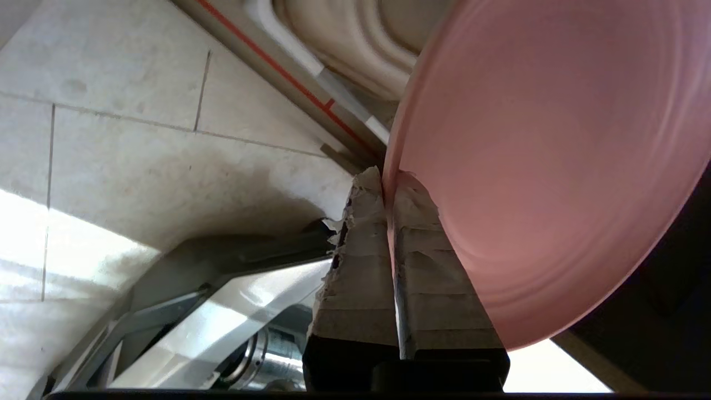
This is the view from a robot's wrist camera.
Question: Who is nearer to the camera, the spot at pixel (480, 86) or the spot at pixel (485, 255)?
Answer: the spot at pixel (480, 86)

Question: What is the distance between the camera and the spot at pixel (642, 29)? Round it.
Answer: 16 cm

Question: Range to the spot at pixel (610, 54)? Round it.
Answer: 17 cm

